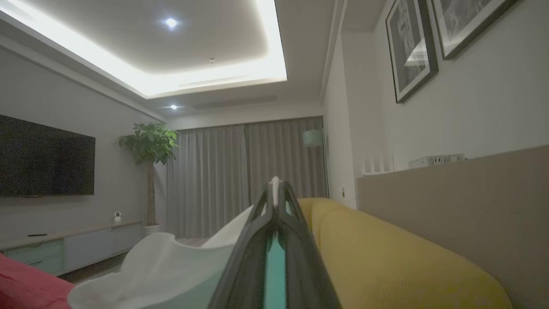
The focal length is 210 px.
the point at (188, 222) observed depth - 398cm
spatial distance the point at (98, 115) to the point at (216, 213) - 230cm
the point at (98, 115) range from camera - 276cm
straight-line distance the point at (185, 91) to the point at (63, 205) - 210cm
